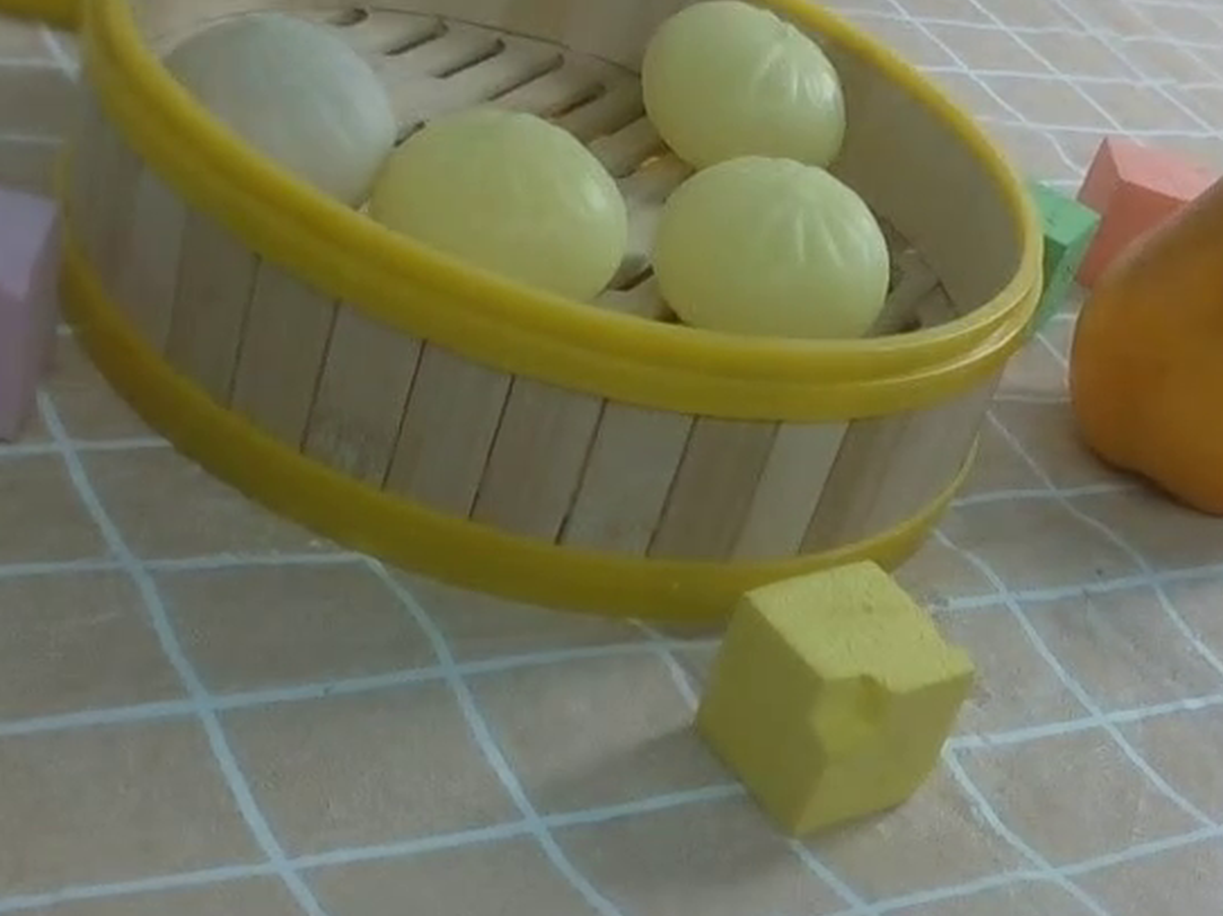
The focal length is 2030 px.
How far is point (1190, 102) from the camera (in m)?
0.811
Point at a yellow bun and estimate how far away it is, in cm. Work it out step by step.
Location: (766, 244)
Opposite edges: (656, 238), (888, 255)
Span in pixels = √((888 - 656)² + (255 - 238)²) = 233 px
Real span ≈ 5.3 cm
Distance from the camera = focal length × real span / span in pixels = 2030 × 5.3 / 233 = 46.2 cm
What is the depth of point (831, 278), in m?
0.459
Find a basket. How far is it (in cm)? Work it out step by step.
Location: (576, 454)
Opposite edges: (91, 84), (983, 418)
Span in pixels = √((983 - 91)² + (418 - 84)²) = 952 px
Real span ≈ 19.6 cm
Distance from the camera = focal length × real span / span in pixels = 2030 × 19.6 / 952 = 41.8 cm
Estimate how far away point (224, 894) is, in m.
0.327
